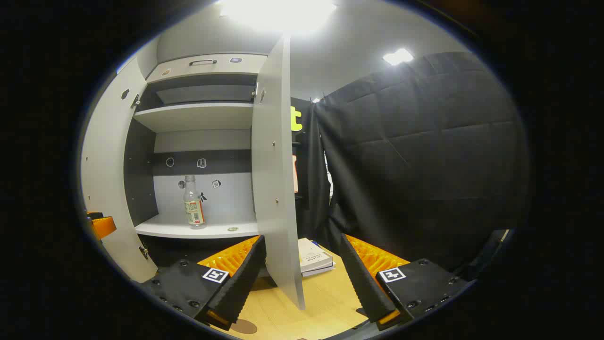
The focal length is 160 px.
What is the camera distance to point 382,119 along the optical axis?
0.739 metres

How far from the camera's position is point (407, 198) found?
0.630 meters

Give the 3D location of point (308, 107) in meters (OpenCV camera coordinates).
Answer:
(0.044, -0.722, 1.318)

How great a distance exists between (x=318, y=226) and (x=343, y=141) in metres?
0.750

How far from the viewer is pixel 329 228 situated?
1111 millimetres

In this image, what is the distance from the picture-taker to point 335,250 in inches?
40.78

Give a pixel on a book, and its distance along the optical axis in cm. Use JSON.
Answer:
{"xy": [314, 257], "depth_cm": 54.0}

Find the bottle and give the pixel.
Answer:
(192, 202)

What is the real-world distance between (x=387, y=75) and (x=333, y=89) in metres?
0.658

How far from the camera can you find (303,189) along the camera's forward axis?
1104mm

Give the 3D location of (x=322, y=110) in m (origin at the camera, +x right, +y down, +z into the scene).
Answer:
(0.169, -0.629, 1.214)

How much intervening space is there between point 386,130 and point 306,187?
71.3 cm

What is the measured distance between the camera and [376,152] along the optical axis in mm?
786

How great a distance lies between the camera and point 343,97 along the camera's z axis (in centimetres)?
100.8

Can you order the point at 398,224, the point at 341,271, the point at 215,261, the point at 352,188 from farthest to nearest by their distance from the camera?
the point at 352,188 > the point at 398,224 > the point at 341,271 > the point at 215,261

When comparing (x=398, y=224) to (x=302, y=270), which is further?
(x=398, y=224)

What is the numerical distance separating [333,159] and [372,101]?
56.3cm

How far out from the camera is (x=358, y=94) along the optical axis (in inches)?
34.62

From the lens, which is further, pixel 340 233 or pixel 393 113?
pixel 340 233
